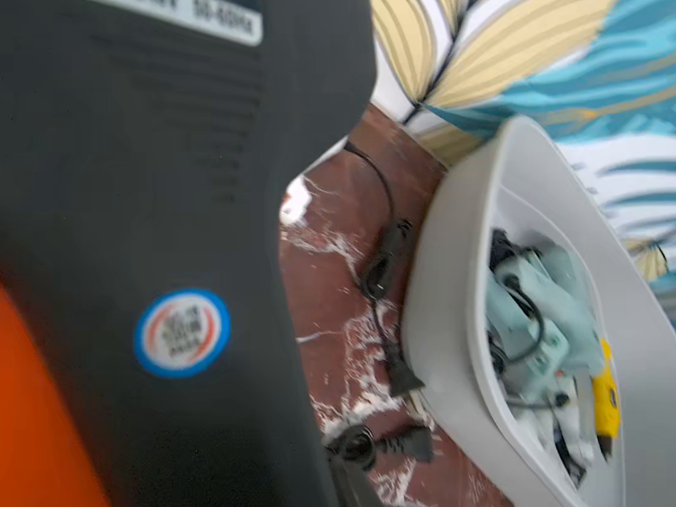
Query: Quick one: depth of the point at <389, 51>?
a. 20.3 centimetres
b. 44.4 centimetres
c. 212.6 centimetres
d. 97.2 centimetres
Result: b
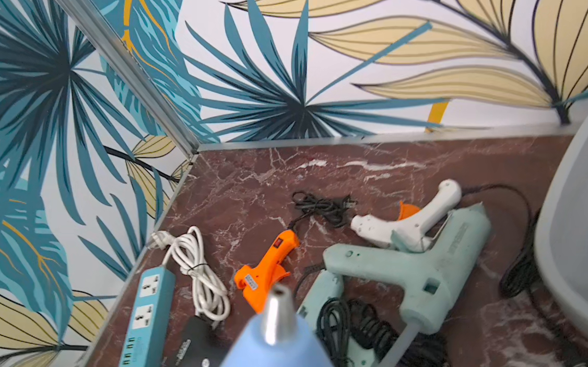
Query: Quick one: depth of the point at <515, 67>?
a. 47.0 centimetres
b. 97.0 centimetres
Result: a
